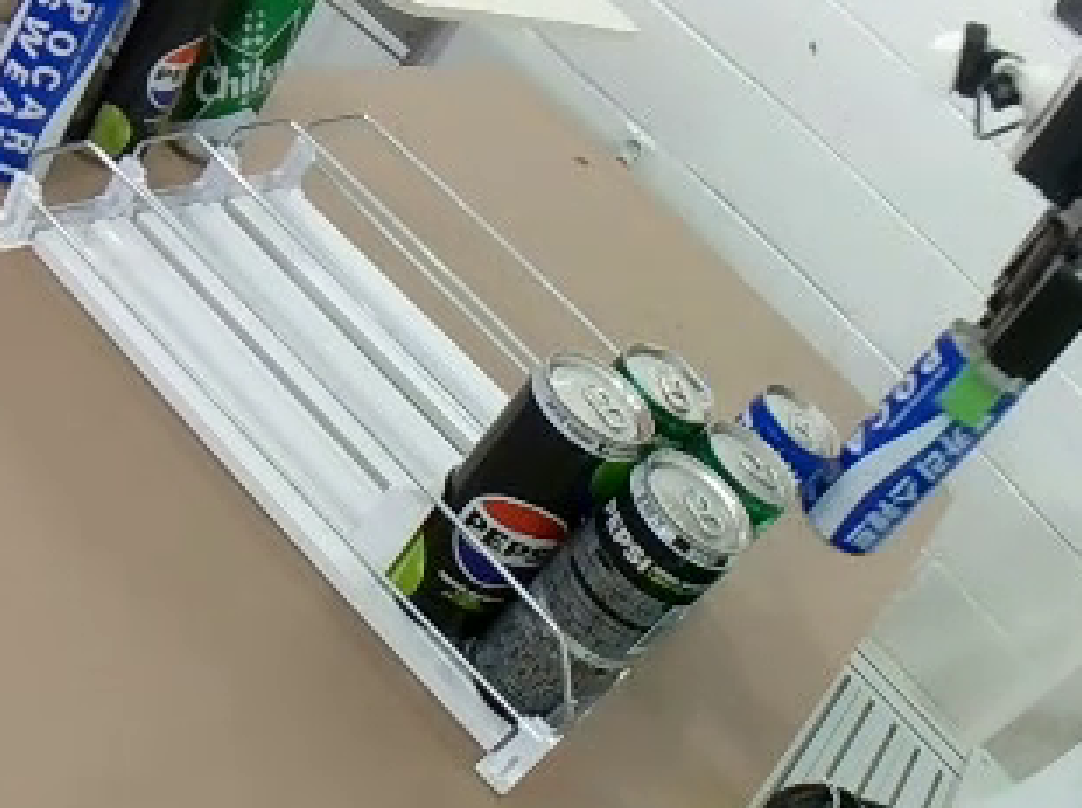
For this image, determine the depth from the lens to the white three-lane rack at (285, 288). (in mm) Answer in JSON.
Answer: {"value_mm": 699}
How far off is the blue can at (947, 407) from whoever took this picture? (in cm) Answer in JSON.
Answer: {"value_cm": 59.1}
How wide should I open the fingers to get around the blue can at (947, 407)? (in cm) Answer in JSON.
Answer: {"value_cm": 4.8}
